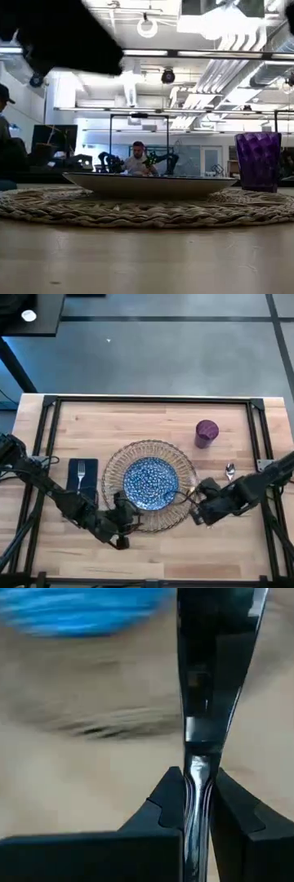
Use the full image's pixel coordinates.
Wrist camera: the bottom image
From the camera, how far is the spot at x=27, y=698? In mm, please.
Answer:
about 259 mm
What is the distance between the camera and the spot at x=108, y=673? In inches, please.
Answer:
about 8.7 in
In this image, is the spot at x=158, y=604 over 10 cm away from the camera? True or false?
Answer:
true
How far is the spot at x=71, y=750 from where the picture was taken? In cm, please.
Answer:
about 24.6 cm
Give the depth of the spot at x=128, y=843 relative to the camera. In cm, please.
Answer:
about 3.5 cm
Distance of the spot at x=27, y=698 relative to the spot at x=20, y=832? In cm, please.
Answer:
about 13.8 cm
